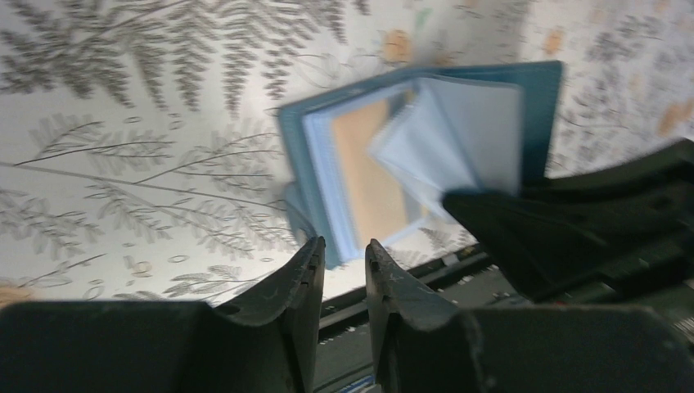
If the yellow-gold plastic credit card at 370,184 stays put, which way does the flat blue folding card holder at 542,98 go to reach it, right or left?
left
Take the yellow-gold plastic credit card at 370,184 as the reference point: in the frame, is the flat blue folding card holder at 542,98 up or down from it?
up
